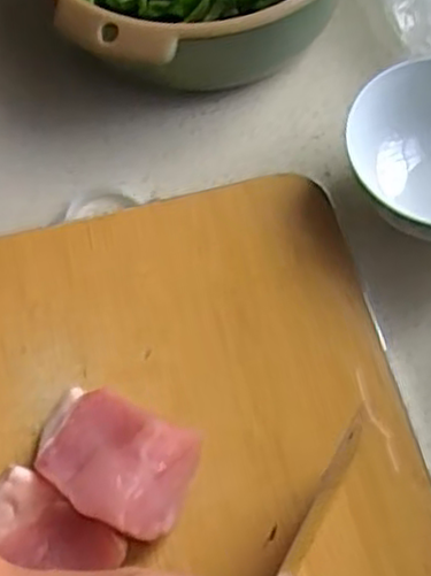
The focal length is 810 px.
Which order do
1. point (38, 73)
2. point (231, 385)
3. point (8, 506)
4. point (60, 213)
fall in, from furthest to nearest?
point (38, 73)
point (60, 213)
point (231, 385)
point (8, 506)

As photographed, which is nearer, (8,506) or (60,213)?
(8,506)

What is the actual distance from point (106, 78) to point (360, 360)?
0.902 feet

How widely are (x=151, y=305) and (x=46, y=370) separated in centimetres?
7.2

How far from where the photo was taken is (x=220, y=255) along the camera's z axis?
497 millimetres

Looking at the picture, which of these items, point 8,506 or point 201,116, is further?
point 201,116

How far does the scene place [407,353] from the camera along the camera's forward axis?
0.484 meters

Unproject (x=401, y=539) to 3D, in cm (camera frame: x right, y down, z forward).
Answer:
(9.8, 13.2, 42.0)

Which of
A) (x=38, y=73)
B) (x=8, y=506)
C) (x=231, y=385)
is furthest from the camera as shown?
(x=38, y=73)

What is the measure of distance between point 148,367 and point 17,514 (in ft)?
0.360

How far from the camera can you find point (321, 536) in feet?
1.394

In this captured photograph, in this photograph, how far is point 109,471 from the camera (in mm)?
396

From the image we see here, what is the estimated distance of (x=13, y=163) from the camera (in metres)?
0.577

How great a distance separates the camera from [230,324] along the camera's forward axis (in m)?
0.480

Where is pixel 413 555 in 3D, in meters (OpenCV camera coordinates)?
(0.103, 0.139, 0.415)

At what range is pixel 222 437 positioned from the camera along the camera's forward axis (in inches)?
17.98

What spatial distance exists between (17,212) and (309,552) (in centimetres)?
29.1

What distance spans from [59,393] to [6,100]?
24.3 centimetres

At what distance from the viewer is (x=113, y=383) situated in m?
0.472

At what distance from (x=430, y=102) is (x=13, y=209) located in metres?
0.282

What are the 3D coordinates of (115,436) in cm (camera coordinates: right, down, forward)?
(-5.1, 7.6, 41.8)

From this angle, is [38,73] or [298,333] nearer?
[298,333]

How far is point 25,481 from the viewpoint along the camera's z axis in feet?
1.397
